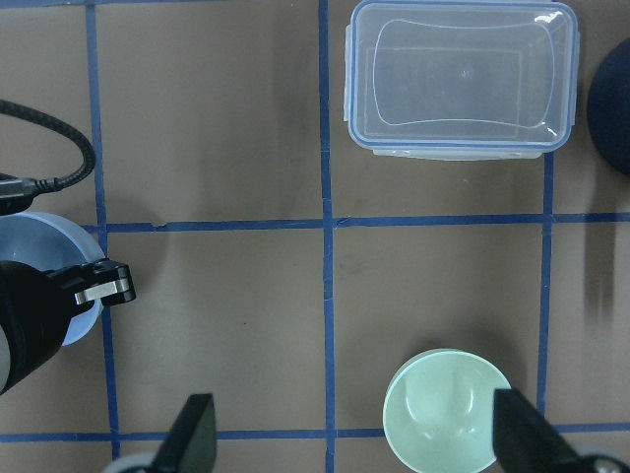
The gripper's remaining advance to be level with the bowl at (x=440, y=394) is 329 millimetres.
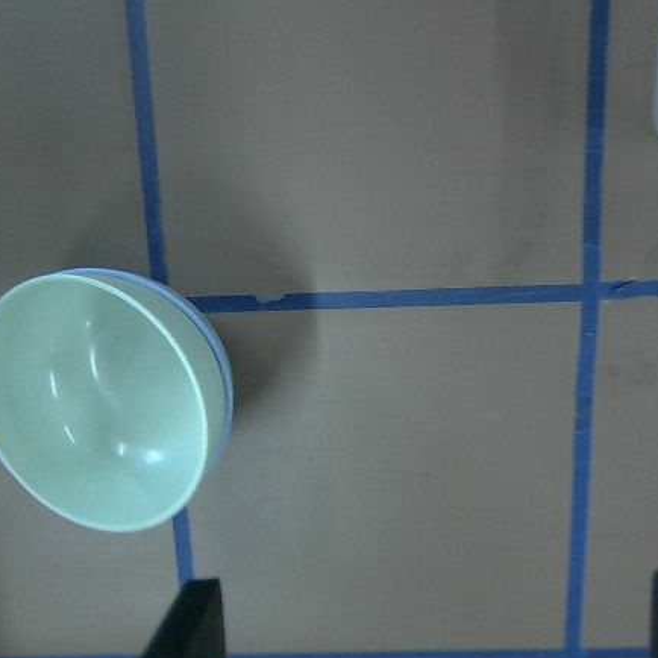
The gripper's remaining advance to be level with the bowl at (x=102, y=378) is 254 millimetres.
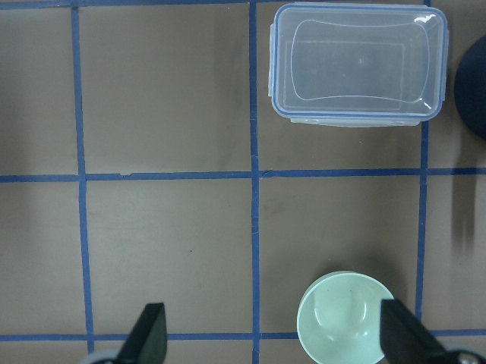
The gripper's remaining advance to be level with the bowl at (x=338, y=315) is 329 millimetres.
